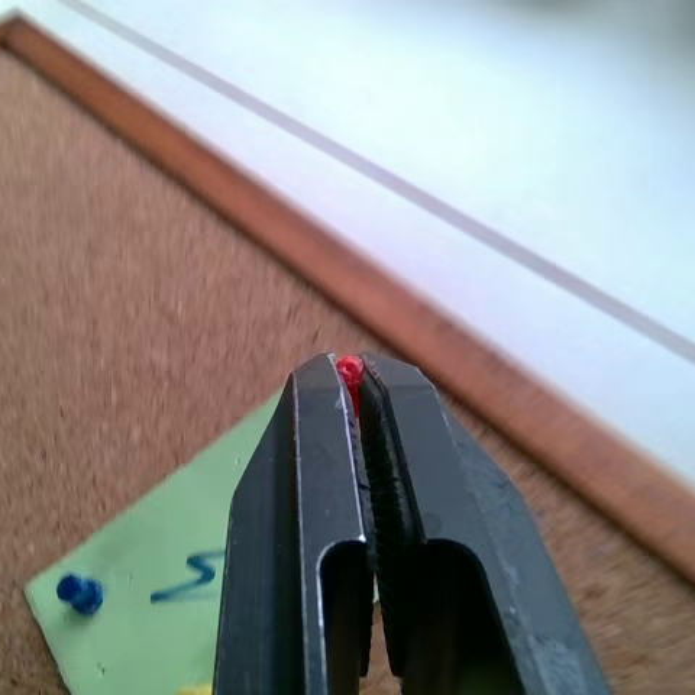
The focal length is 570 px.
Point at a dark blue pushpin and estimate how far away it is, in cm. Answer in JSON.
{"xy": [80, 592], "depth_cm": 12.4}
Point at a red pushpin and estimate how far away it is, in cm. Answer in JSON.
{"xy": [351, 365], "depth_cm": 9.1}
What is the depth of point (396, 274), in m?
0.189
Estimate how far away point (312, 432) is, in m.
0.074
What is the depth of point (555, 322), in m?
0.176
